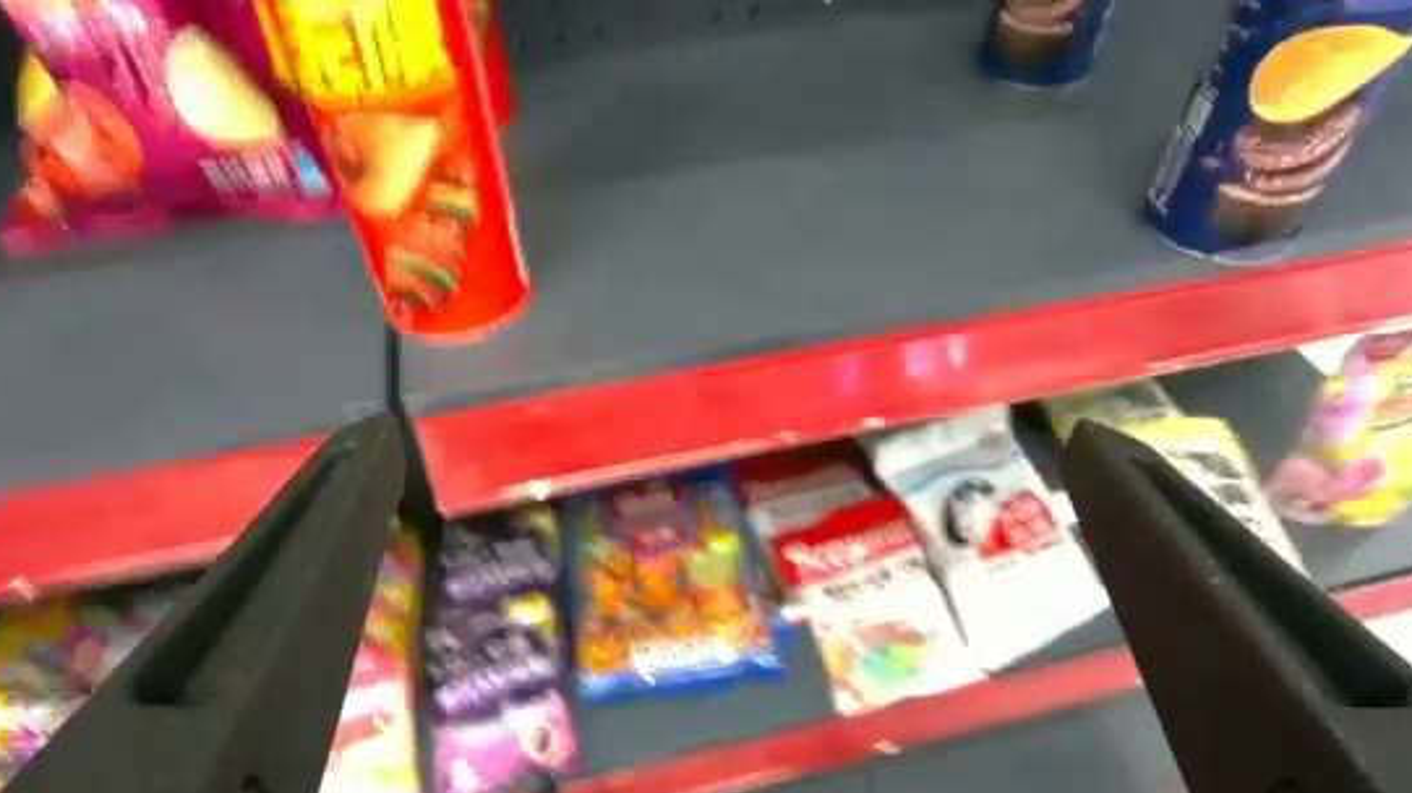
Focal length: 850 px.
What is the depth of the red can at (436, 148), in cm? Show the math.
True span ≈ 6.2 cm
Opposite edges: (334, 178), (500, 130)
Apparent span = √((500 - 334)² + (178 - 130)²) = 173 px
Distance = focal length × true span / apparent span = 850 × 6.2 / 173 = 30.5 cm
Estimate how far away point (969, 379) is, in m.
0.357
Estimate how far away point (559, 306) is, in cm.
35.5
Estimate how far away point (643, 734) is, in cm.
65.9
